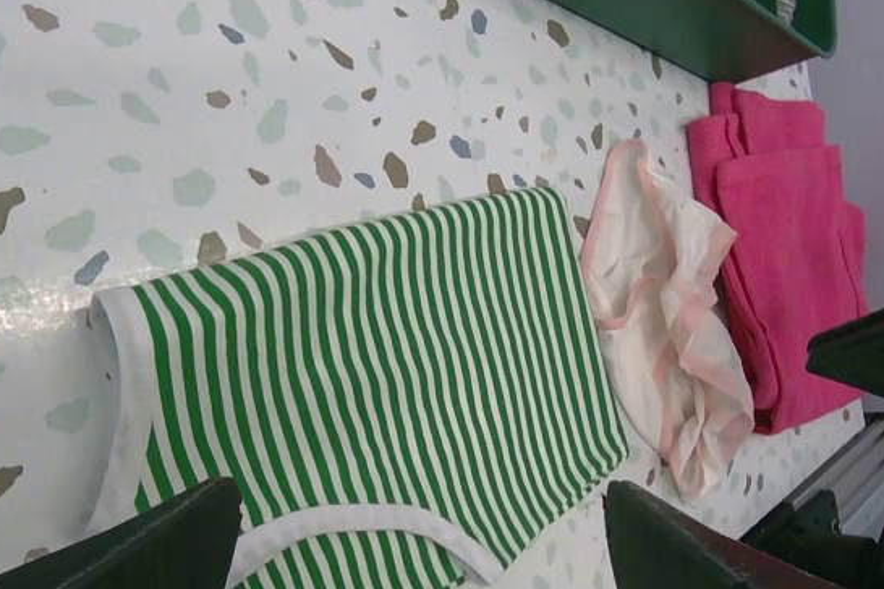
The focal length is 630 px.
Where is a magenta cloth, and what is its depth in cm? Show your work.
Position in the image: (766, 170)
Edges: (751, 92), (831, 409)
Span in the image = sqrt((831 - 751)^2 + (409 - 92)^2) = 327 px
Actual span ≈ 29.1 cm
Depth = focal length * actual span / span in the image = 630 * 29.1 / 327 = 56.1 cm
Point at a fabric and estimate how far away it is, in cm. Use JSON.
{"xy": [403, 361], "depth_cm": 31.5}
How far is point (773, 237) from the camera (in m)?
0.531
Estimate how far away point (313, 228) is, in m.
0.298
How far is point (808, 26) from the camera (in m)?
0.498
